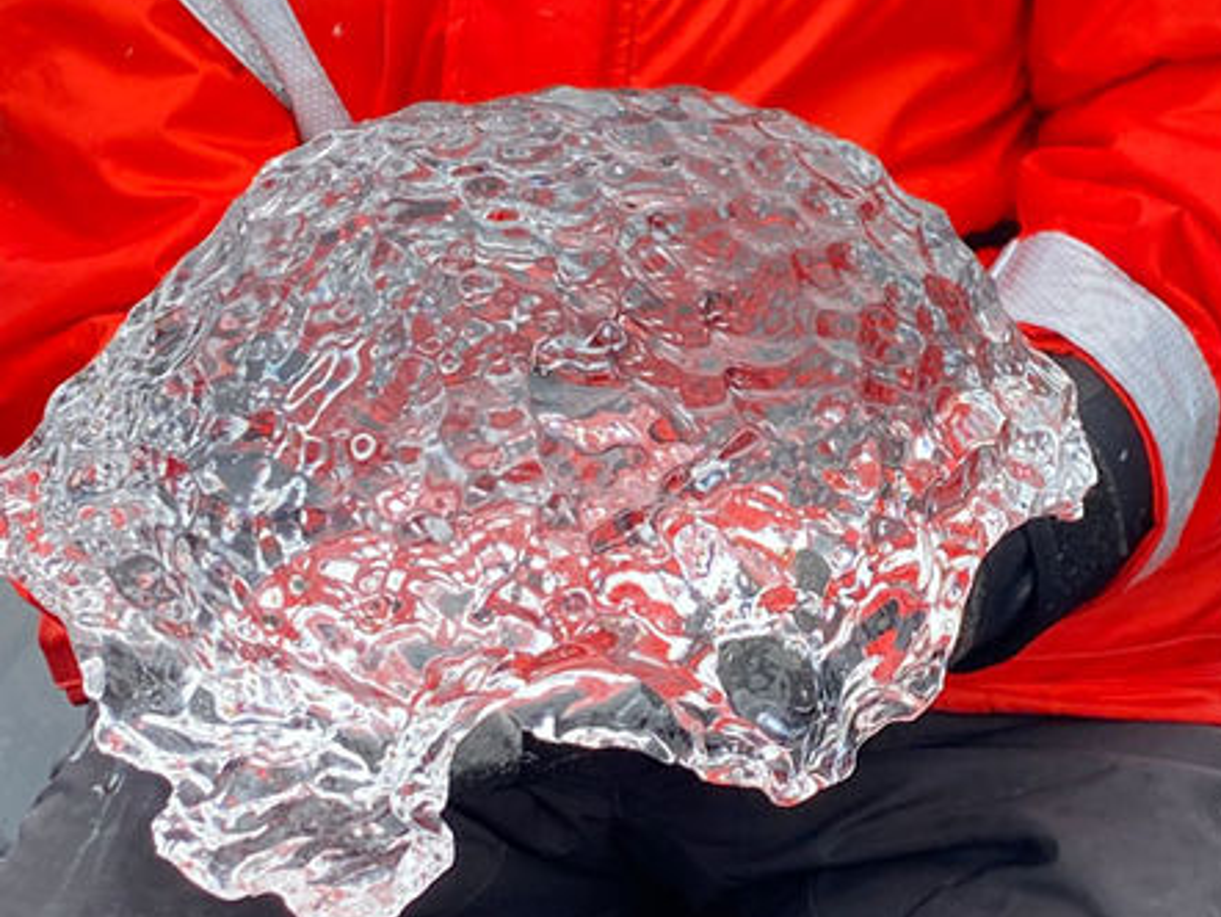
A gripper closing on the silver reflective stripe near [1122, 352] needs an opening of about 0.04 m.
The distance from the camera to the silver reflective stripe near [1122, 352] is 1.68 m.
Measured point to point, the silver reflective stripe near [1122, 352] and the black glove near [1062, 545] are 0.11 m apart.
